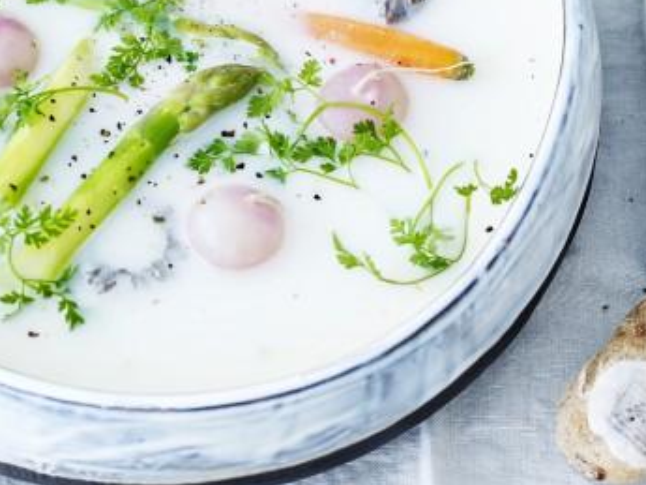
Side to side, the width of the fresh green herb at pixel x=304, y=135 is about 3.5 centimeters.
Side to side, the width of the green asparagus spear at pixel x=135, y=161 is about 1.2 centimeters.
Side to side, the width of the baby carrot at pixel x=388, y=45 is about 1.0 centimeters.
